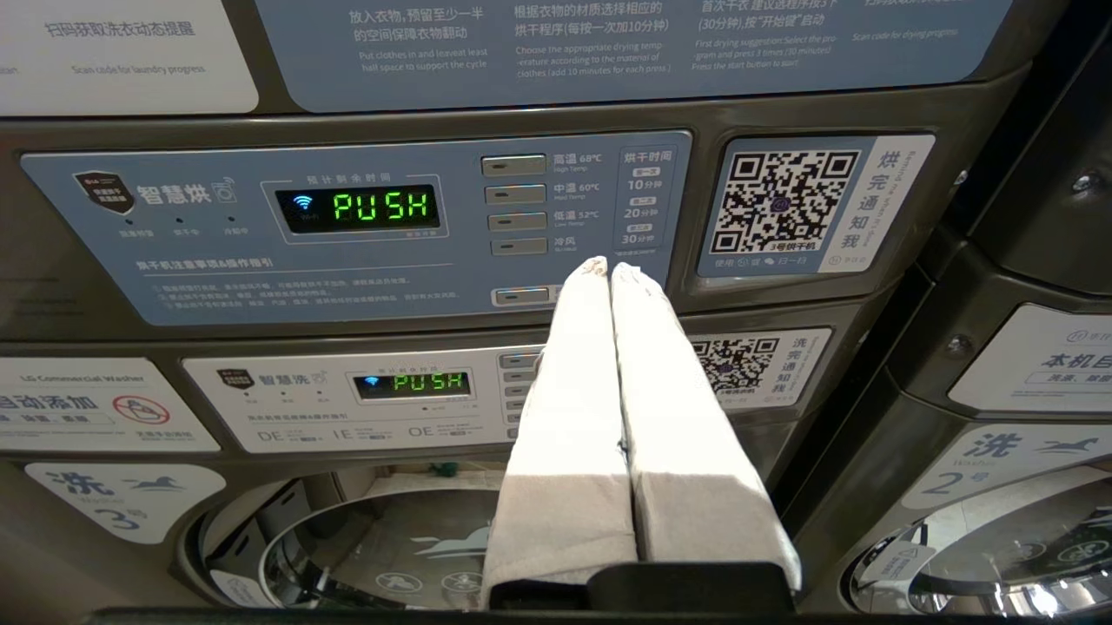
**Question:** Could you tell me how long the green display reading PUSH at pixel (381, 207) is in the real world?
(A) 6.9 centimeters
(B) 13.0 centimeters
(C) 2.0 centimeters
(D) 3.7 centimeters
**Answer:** A

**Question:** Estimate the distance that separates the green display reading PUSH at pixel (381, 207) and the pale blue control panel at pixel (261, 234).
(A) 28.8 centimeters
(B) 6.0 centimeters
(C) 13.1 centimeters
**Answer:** B

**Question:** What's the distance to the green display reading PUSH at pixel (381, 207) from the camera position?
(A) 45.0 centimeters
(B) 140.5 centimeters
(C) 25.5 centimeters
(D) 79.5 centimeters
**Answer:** C

